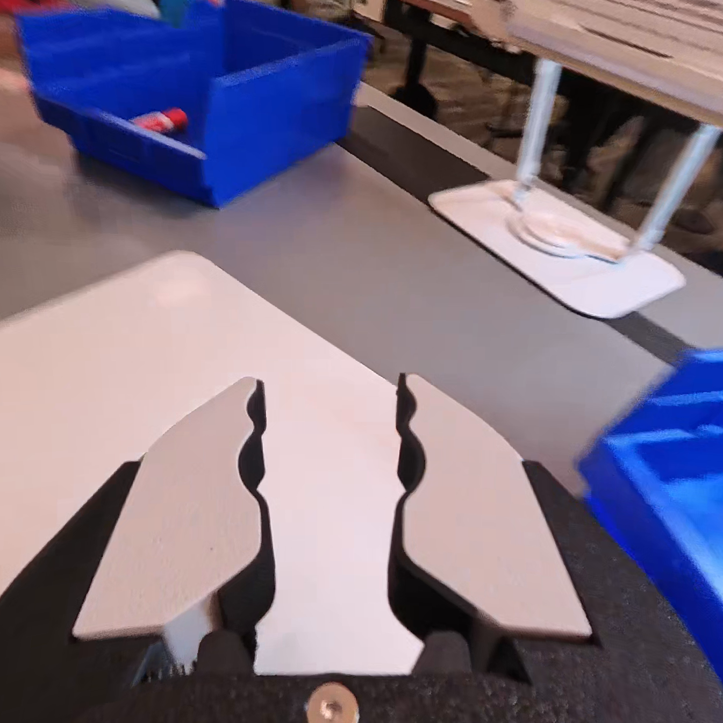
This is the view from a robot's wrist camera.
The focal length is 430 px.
Input: How far from the camera would you say the spot at (453, 361) is (cm)? A rough figure will do.
Output: 32 centimetres
Input: Compare the depth of the spot at (599, 513) and the spot at (167, 0); which is closer to the camera?
Output: the spot at (599, 513)
Input: The spot at (491, 109) — depth (cm)? A rough figure will do.
Output: 361 centimetres
Input: Please estimate how far the spot at (599, 513) lies from the spot at (195, 301). Measure in cm. A rough figure will do.
Output: 29 centimetres
